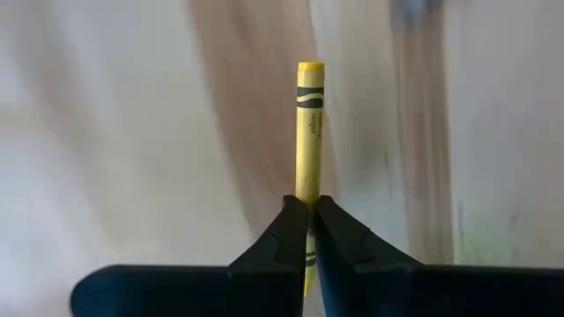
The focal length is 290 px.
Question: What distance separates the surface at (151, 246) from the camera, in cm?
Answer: ~13.8cm

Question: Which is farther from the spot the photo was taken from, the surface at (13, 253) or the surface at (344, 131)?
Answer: the surface at (13, 253)

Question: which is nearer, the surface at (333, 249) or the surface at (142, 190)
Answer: the surface at (333, 249)

